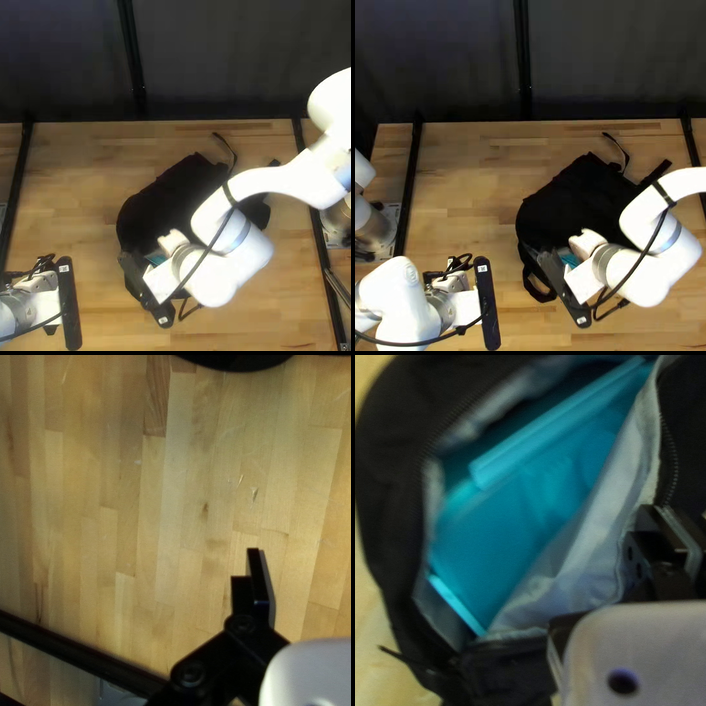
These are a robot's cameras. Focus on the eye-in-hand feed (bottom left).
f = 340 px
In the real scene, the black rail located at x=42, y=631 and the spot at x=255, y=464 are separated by 15 in, point to point.
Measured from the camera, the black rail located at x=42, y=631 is 20 in away.
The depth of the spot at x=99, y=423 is 15 in.
